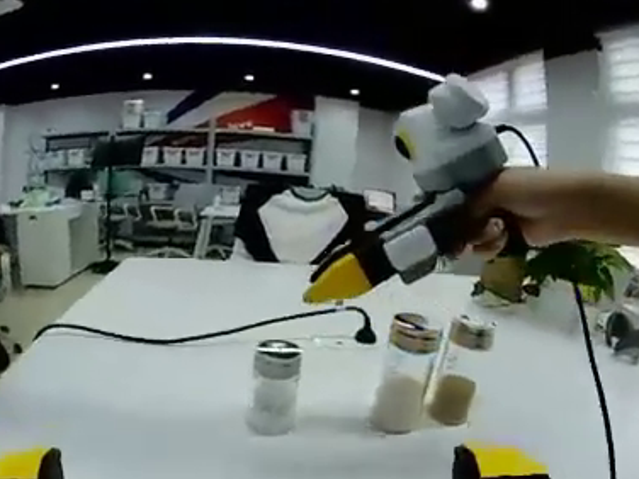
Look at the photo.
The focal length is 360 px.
Any idea how far pixel (356,452) is from the silver-capped bottle seen at (274,386) (cm)? Just the number.
=> 10.7
depth from camera for the silver-capped bottle seen at (274,386)
Answer in cm. Just the number.
=> 30.5
Distance from the jar seen at (405,374) to pixel (325,121) (cm)? Just the number.
=> 524.5
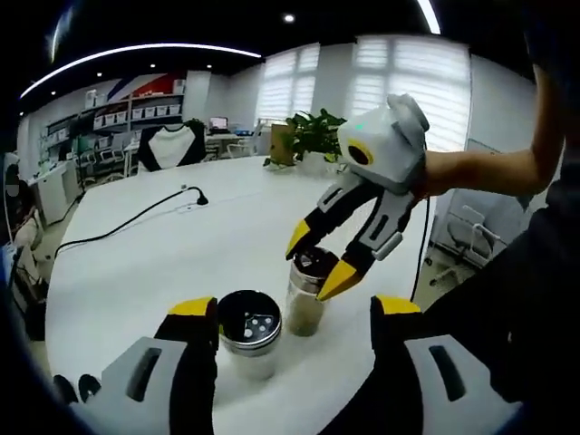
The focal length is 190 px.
Any idea how far the perforated steel lid seen at (248,328) is from pixel (358,292) (cm)? Just the number.
=> 25.2
depth from camera for the perforated steel lid seen at (248,328)
Answer in cm. Just the number.
=> 11.6
Distance from pixel (198,89) to pixel (430,93) (cm)? Just the number.
=> 498.8
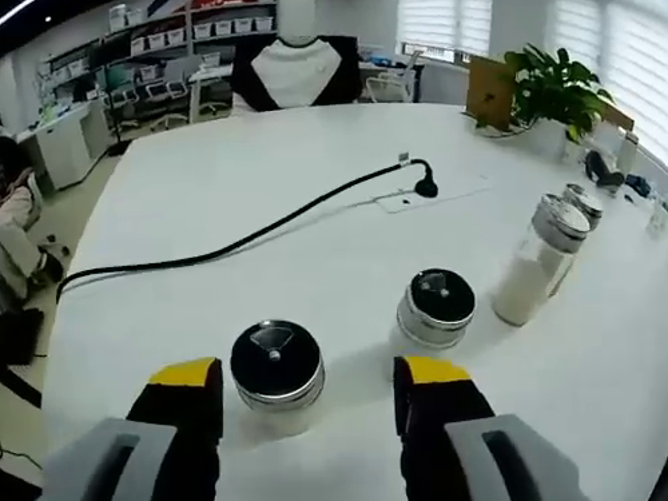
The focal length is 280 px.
Any idea how far pixel (317,460) is from the black cap seen at (434,306) (cm)? Just the number.
=> 12.8
depth from camera for the black cap seen at (434,306)
Answer in cm. Just the number.
=> 14.8
Distance from the white worktop seen at (275,186) to the black-and-silver cap seen at (277,376) (cm)? Just the number.
=> 34.2
